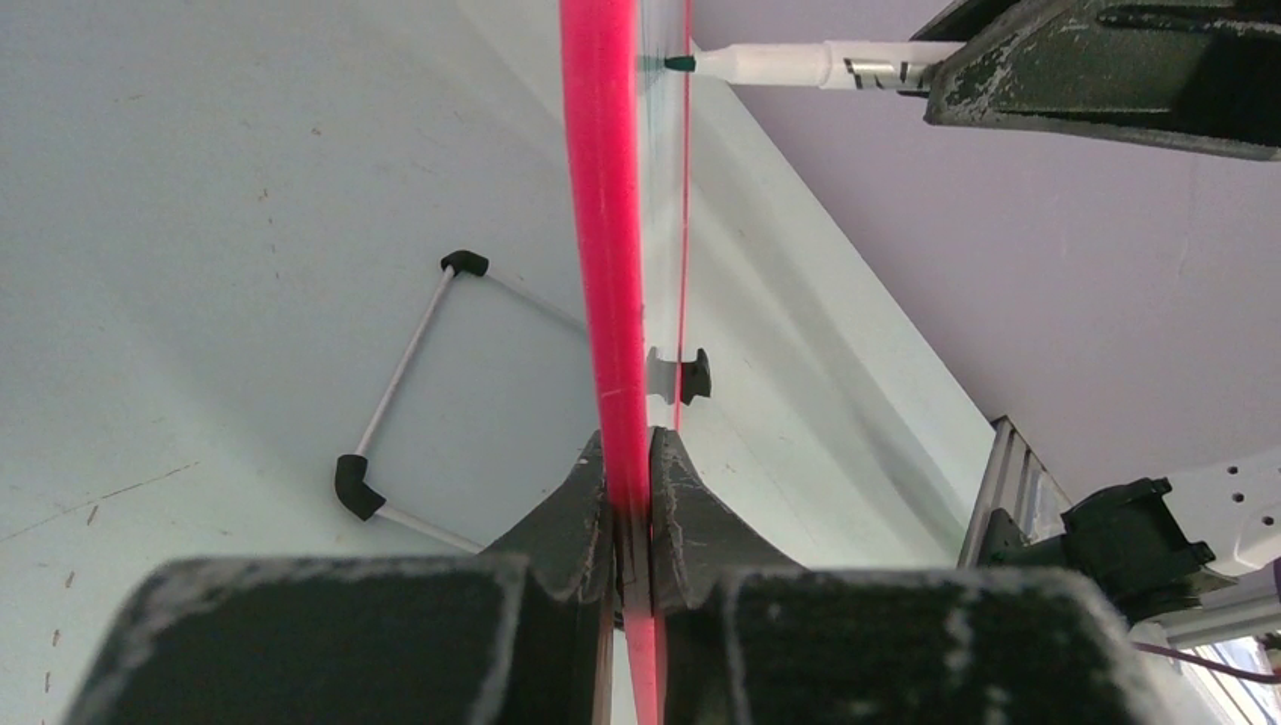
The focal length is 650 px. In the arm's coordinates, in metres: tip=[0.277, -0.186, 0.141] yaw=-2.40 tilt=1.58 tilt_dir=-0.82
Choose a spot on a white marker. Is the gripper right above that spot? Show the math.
White marker: pixel (846, 67)
Spot straight below the gripper: (407, 623)
Error right in the picture ≈ 0.000 m
Error up in the picture ≈ 0.056 m
Picture right, in the arm's axes = (cos(yaw), sin(yaw)) = (cos(-2.40), sin(-2.40)) = (-0.737, -0.675)
Picture up, in the arm's axes = (-sin(yaw), cos(yaw)) = (0.675, -0.737)
Move = error right × picture right + error up × picture up = 0.000 × (-0.737, -0.675) + 0.056 × (0.675, -0.737) = (0.038, -0.041) m
New position = tip + move = (0.277, -0.186) + (0.038, -0.041) = (0.315, -0.227) m
Distance to move = √(0.038² + (-0.041)²) = 0.056 m
Lined up (within 0.02 m)? 0.056 ≥ 0.02, so no
